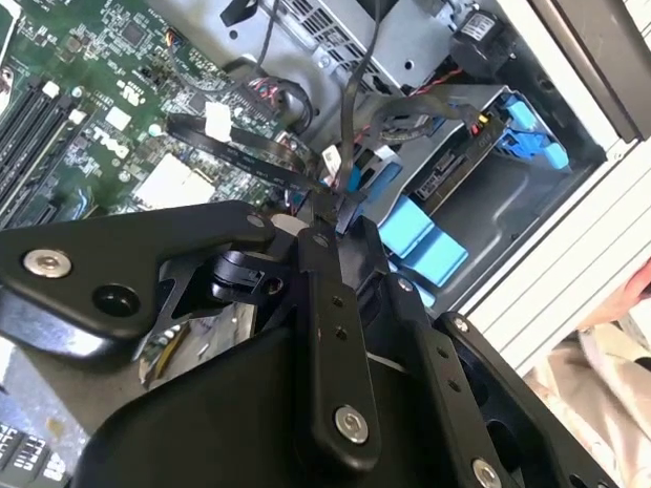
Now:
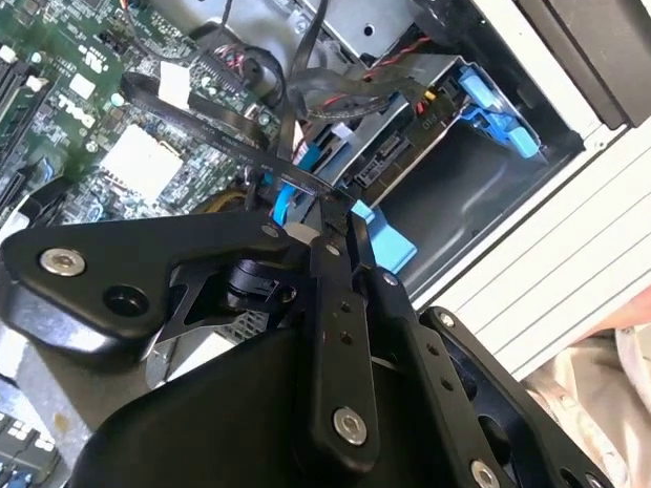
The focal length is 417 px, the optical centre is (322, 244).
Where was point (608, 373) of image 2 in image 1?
[581, 371]
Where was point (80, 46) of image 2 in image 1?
[118, 81]
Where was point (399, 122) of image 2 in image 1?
[452, 142]
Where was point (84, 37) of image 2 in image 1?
[123, 72]
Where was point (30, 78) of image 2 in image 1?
[74, 111]
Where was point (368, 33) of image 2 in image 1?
[408, 67]
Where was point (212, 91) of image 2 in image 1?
[247, 121]
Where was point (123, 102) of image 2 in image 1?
[159, 132]
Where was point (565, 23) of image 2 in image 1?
[593, 58]
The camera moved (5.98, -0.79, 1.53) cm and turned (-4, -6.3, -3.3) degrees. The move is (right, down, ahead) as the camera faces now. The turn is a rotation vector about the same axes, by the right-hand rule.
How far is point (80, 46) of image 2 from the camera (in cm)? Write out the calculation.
In image 1: (118, 81)
Lens distortion: small
With the camera's turn undone = (118, 81) rotated by (4, 6.3, 3.3) degrees = (177, 45)
Disparity in x = 177 - 80 = 97 px
Pixels from centre = 177 - 322 = -145 px
Depth = (focal length · move right - pixels from centre · move ahead) / disparity = (417 · 5.98 - (-145) · 1.53) / 97 = (2493.66 - (-221.85)) / 97 = 2715.51 / 97 = 28.0 cm
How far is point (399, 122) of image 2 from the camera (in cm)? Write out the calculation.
In image 1: (452, 142)
Lens distortion: small
With the camera's turn undone = (452, 142) rotated by (4, 6.3, 3.3) degrees = (515, 115)
Disparity in x = 515 - 399 = 116 px
Pixels from centre = 515 - 322 = 193 px
Depth = (focal length · move right - pixels from centre · move ahead) / disparity = (417 · 5.98 - 193 · 1.53) / 116 = (2493.66 - 295.29) / 116 = 2198.37 / 116 = 19.0 cm
